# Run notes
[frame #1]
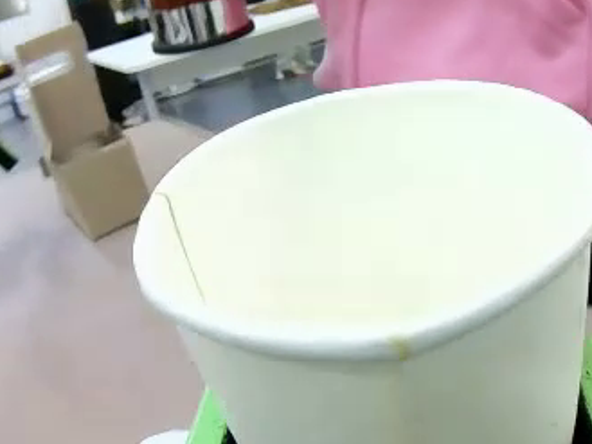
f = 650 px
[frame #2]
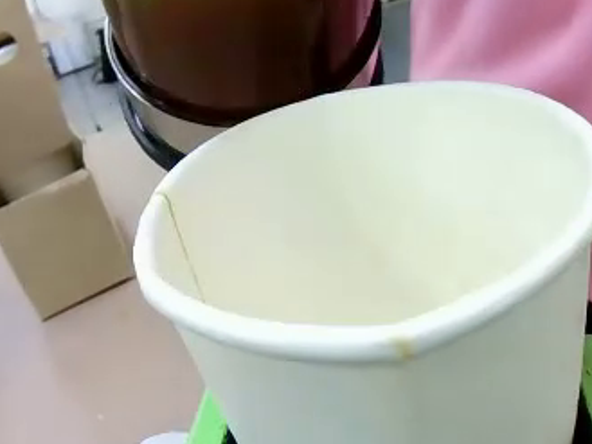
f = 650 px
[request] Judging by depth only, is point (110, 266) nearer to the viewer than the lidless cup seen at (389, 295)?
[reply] No
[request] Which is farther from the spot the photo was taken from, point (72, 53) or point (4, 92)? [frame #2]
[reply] Point (72, 53)
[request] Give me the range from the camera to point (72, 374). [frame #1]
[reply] Approximately 48.1 cm
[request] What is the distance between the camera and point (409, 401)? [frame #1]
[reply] Approximately 7.4 cm
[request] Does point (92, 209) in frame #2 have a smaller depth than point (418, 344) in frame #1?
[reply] No
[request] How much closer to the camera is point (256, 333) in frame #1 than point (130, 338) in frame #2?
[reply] 34.0 cm
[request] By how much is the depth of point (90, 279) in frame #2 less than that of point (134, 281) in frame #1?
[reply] 13.0 cm
